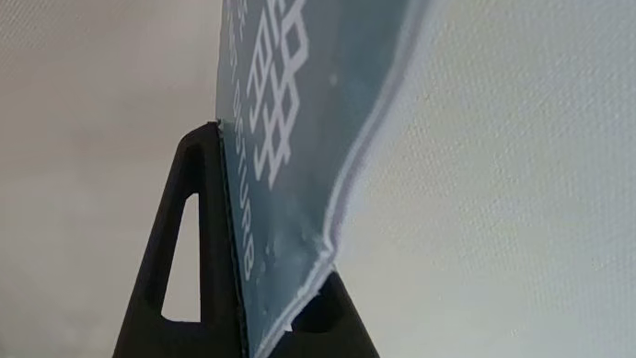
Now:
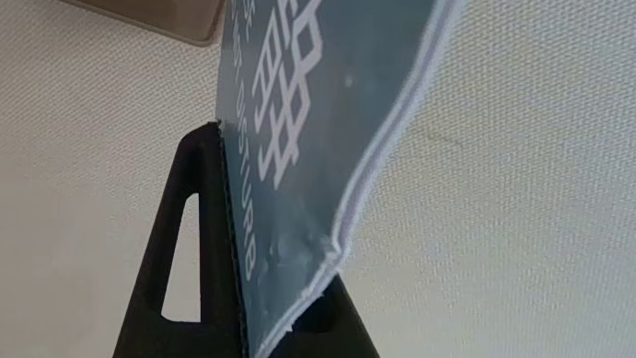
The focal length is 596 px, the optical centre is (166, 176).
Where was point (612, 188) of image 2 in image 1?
[207, 29]
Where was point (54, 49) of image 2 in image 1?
out of view
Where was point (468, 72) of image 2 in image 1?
out of view
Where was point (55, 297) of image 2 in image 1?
out of view
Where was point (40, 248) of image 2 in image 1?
out of view
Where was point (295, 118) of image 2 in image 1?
on the gripper
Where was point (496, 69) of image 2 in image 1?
out of view
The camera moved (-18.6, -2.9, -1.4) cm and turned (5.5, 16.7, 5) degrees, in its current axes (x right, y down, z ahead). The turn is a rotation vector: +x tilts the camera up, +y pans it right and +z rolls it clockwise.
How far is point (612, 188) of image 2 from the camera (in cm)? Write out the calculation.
Same point in image 1: (207, 29)
Lens distortion: too large to triangulate
Estimated depth ≈ 18.9 cm
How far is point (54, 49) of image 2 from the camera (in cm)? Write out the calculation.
Same point in image 1: out of view, so can't triangulate
Estimated depth ≈ 20.4 cm
